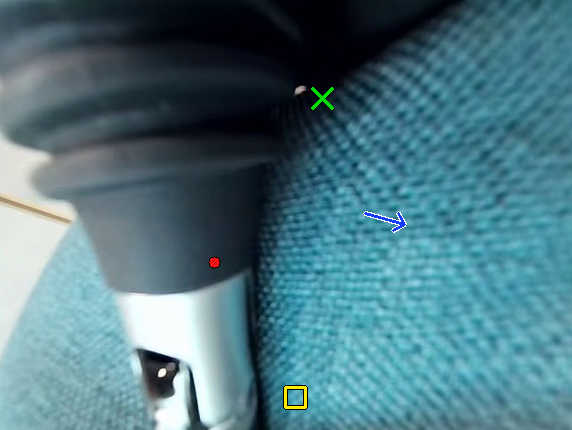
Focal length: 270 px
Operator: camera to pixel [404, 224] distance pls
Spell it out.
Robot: fifty-five millimetres
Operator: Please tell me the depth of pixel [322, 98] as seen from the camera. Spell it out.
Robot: sixty-eight millimetres
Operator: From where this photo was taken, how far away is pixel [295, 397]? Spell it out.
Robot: sixty-two millimetres
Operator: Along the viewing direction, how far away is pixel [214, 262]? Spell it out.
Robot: sixty millimetres
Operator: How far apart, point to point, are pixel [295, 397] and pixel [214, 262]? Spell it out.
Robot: thirty-seven millimetres
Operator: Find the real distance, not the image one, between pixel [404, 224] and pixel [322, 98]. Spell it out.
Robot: thirty-six millimetres
